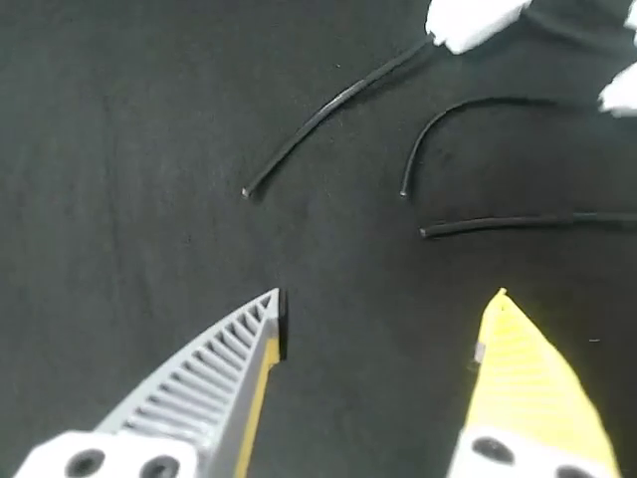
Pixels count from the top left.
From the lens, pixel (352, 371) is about 22 cm away.
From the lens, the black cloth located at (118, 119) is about 25 cm away.
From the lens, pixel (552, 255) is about 22 cm away.
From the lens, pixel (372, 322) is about 22 cm away.
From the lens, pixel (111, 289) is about 23 cm away.
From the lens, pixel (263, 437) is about 22 cm away.
